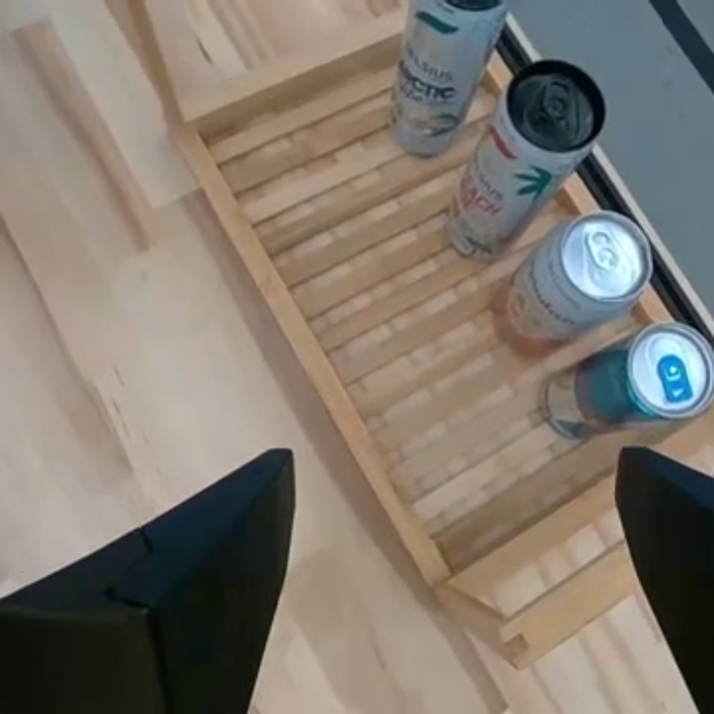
Trimming the image from the bottom edge upward, which of the blue-bodied can seen at 639,385 or the silver can seen at 433,112 stays visible longer?

the silver can

Suppose a haze effect is added that grows stronger toward the top of the picture; which of the silver can seen at 433,112 or the blue-bodied can seen at 639,385 looks hazier?

the silver can

To keep a tool well away from the Spindrift can seen at 548,118, on which side of the silver can seen at 433,112 should it wait, right or left in the image?

left

